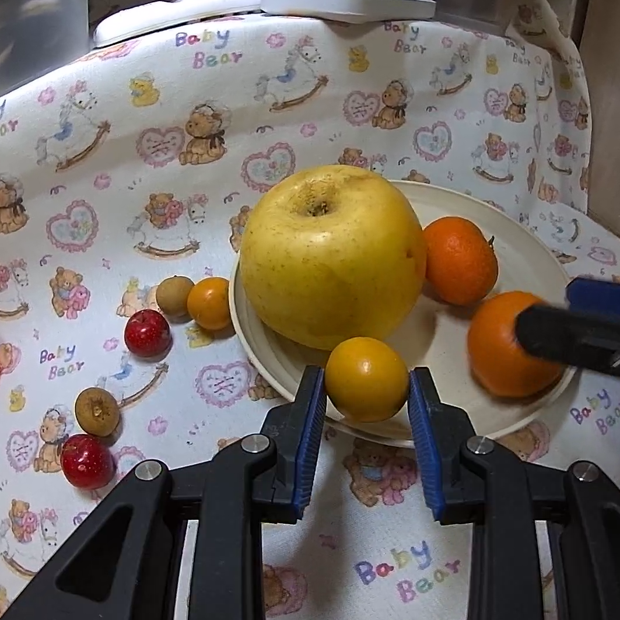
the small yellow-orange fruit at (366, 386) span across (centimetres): 2.7
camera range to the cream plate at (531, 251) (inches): 8.7
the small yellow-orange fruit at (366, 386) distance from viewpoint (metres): 0.107
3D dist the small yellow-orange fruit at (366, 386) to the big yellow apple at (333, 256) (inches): 1.8
